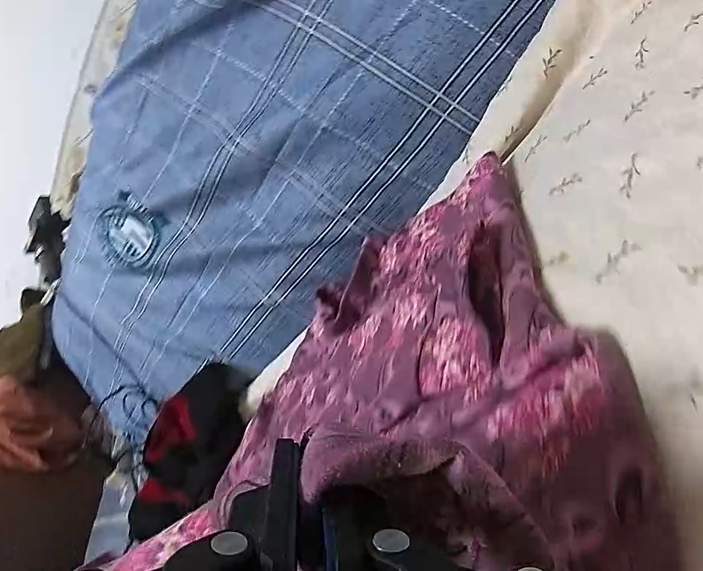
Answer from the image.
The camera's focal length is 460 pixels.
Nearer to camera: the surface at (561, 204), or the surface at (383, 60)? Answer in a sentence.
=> That's the surface at (561, 204).
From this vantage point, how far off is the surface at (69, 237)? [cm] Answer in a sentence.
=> I'd estimate 71.8 centimeters.
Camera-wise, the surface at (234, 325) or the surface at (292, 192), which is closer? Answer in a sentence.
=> The closer one is the surface at (292, 192).
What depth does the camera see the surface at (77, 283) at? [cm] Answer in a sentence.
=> That's 74.1 centimeters.
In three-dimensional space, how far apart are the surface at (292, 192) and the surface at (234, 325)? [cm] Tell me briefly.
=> Roughly 22.0 centimeters in a straight line.
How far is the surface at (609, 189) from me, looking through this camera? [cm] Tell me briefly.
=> Close to 21.5 centimeters.
